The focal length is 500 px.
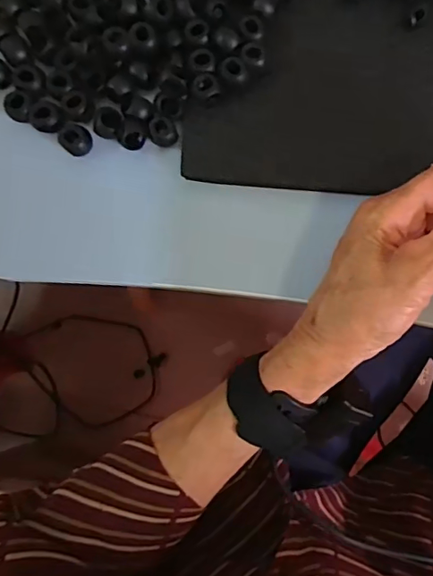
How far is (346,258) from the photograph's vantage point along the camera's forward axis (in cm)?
24.2

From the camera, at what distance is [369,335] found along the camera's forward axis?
0.766 feet

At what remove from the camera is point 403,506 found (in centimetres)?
41.4

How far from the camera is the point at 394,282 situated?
224 millimetres

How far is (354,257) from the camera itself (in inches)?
9.42

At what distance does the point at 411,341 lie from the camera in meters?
0.454

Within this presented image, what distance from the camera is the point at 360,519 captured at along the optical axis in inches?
16.60

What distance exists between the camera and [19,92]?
0.326 m

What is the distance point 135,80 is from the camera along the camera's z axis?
1.036 feet
